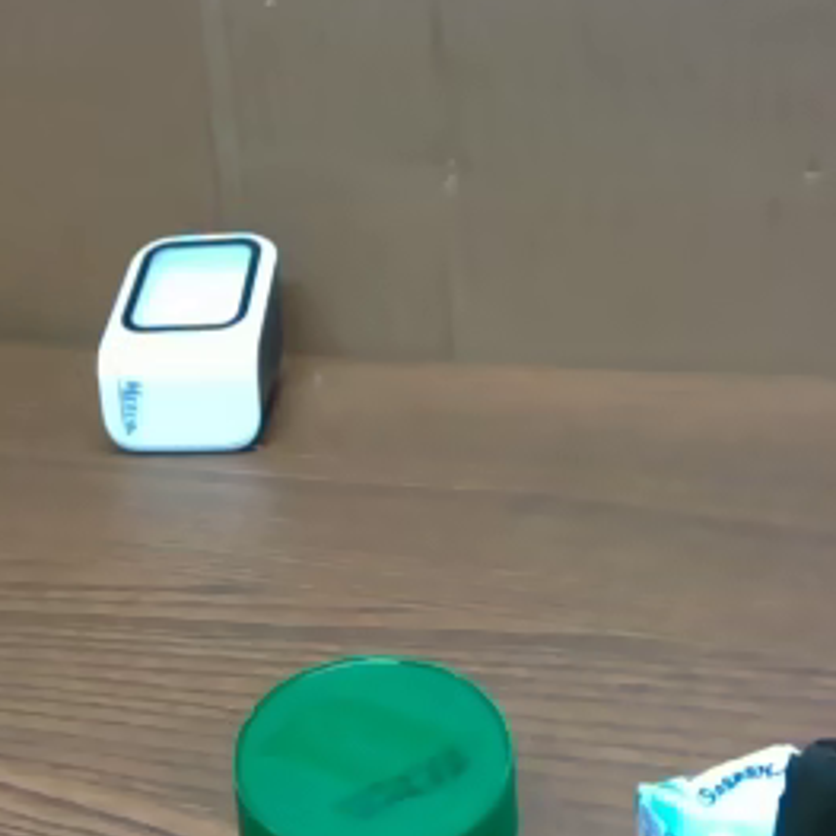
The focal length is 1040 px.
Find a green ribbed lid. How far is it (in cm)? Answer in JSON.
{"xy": [376, 748], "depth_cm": 23.9}
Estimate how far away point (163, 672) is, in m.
0.400
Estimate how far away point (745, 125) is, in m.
0.532
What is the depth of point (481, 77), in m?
0.570
